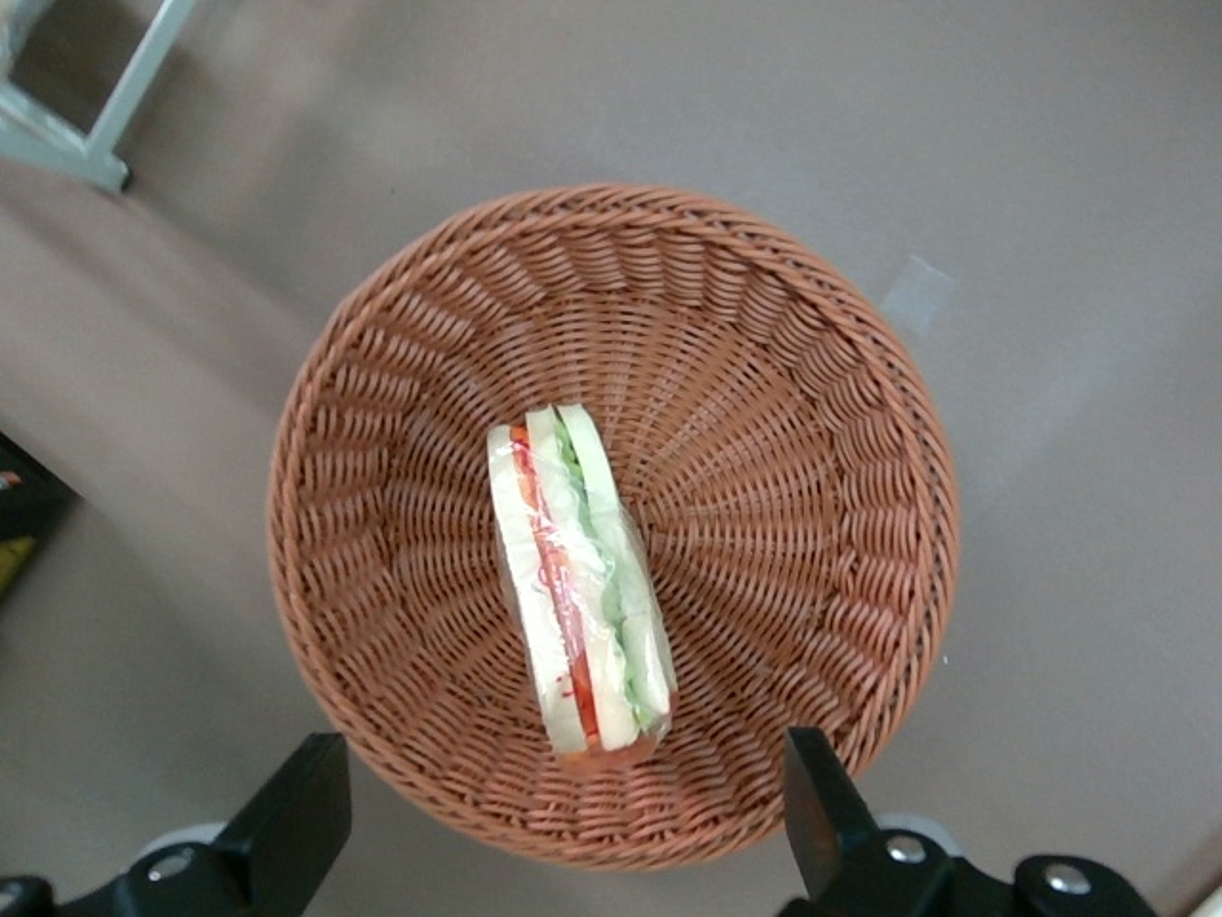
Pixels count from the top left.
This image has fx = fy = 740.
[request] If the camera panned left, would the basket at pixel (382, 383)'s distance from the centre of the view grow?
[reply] no
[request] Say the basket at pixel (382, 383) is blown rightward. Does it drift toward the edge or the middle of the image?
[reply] the middle
